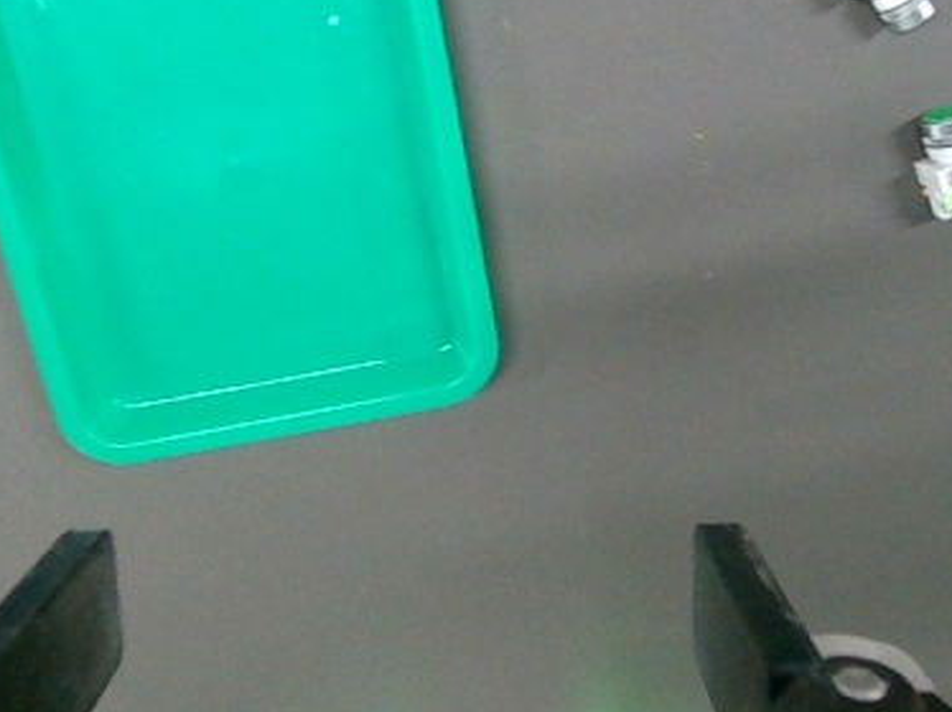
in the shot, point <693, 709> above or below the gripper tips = below
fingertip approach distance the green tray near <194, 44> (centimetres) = 40.3
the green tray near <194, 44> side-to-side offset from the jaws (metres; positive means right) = -0.146
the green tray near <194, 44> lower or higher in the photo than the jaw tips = higher
